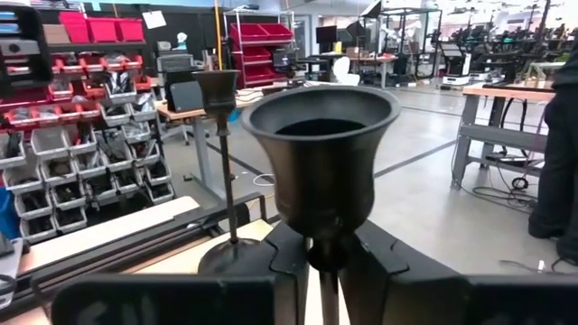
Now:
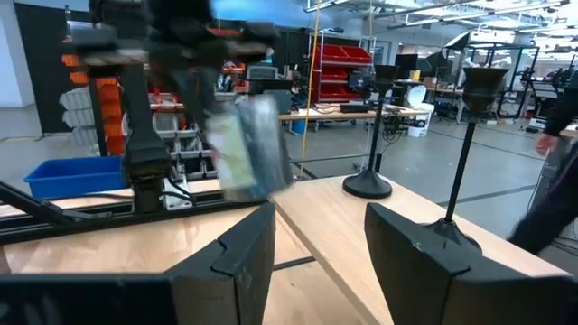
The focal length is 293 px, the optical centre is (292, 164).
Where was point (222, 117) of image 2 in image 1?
moved
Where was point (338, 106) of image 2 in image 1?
[260, 90]
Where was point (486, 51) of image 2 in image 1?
[398, 17]
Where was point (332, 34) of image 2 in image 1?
[248, 12]
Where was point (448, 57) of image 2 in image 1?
[366, 25]
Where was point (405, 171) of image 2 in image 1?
hidden
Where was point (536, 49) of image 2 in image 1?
[440, 11]
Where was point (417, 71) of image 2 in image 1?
[339, 43]
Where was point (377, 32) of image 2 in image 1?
[294, 6]
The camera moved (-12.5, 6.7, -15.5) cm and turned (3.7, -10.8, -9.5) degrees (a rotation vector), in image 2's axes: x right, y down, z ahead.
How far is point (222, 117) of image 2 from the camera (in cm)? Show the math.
Match in image 1: it moved, so can't triangulate
Depth ≈ 26.9 cm
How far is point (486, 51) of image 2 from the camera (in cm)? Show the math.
Match in image 1: (398, 17)
Lens distortion: small
With the camera's turn undone = (398, 17) rotated by (-3.7, 10.8, 9.5) degrees = (485, 52)
Parallax in x = 485 - 486 = -1 px, too small to triangulate
Depth ≈ 524.6 cm
